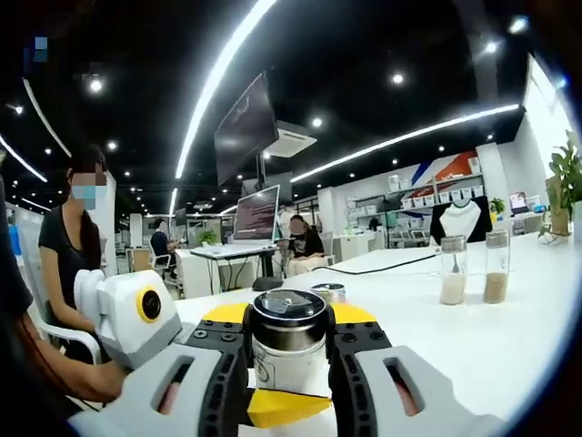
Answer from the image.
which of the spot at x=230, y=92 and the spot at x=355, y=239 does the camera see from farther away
The spot at x=355, y=239.
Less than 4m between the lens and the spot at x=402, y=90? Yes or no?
Yes.
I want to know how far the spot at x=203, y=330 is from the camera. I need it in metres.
0.07m.
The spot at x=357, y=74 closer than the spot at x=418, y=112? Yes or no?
Yes.
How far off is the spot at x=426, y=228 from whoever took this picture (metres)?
3.72m.
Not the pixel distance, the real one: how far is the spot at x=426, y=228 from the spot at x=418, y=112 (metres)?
2.62m.
